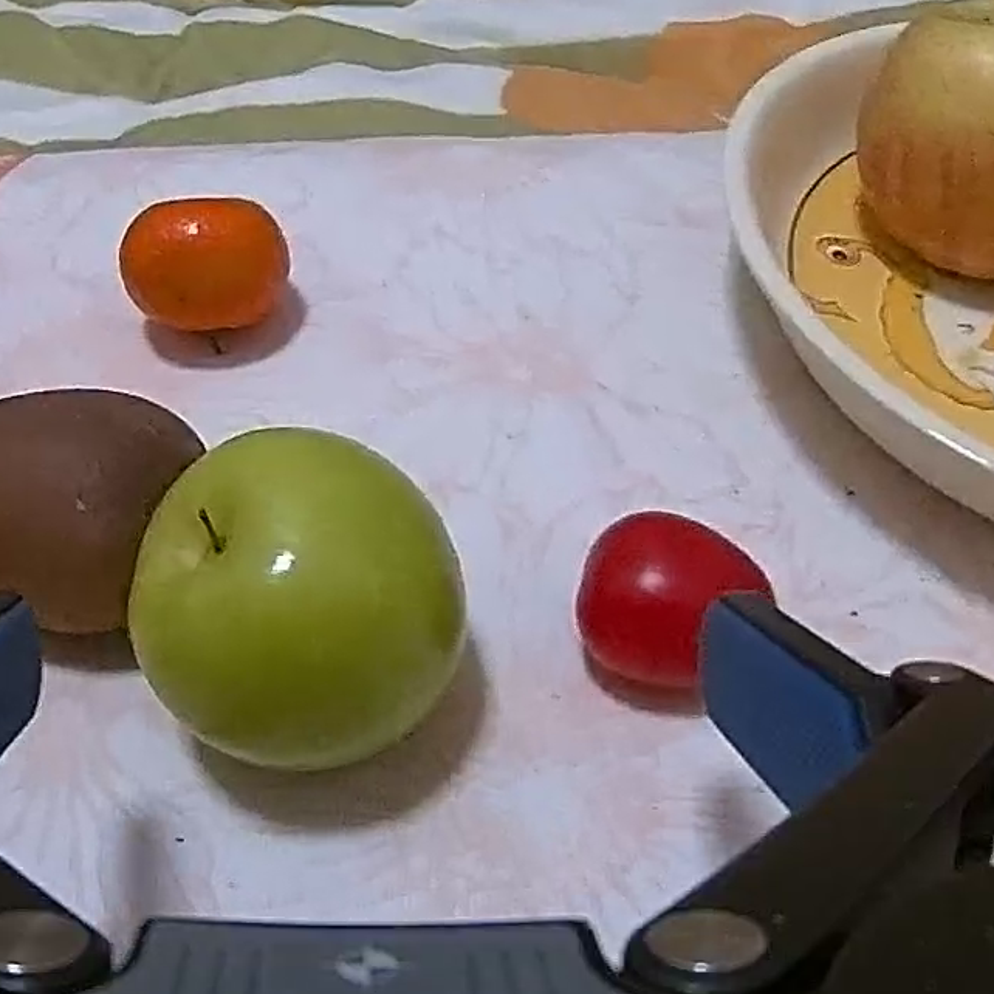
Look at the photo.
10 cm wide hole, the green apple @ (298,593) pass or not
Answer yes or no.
Yes.
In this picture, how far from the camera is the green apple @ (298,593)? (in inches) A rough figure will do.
6 in.
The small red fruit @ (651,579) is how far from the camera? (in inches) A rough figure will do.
7 in.
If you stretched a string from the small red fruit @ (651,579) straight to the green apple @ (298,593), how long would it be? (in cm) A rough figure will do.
6 cm.
